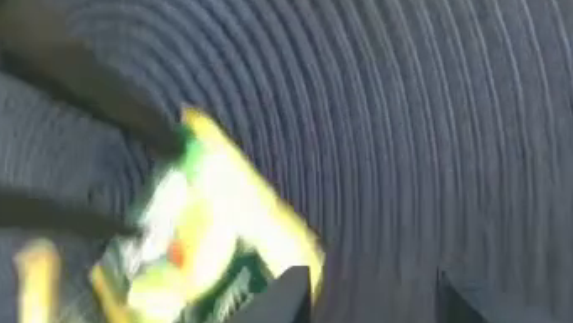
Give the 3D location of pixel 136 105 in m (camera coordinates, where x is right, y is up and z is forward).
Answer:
(-0.041, 0.015, 0.156)

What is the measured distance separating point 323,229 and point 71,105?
0.250 feet

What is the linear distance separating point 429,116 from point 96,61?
3.46 inches

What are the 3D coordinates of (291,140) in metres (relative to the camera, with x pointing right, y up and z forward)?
(0.002, 0.005, 0.145)

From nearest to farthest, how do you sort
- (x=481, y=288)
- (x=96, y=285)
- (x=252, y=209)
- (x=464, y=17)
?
1. (x=481, y=288)
2. (x=464, y=17)
3. (x=252, y=209)
4. (x=96, y=285)

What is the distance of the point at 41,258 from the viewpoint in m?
0.196

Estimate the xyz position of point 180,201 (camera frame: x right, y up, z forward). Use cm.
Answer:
(-3.0, -1.1, 15.8)

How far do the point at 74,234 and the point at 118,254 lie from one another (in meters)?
0.024

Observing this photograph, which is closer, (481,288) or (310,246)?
(481,288)

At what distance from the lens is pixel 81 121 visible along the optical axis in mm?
191

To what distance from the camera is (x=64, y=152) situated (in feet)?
0.642

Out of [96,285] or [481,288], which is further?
[96,285]

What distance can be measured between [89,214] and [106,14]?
2.88 inches

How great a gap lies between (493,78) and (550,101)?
0.013 metres

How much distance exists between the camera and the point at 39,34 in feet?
0.466

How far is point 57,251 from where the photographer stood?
18.9 cm

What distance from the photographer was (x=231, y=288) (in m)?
0.142

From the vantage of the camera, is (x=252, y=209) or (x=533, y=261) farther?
(x=252, y=209)

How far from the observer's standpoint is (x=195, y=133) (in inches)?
6.30

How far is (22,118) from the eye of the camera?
0.693ft

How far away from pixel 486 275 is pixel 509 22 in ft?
0.178

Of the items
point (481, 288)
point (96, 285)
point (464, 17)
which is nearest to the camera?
point (481, 288)

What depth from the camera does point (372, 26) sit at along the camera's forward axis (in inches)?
5.25
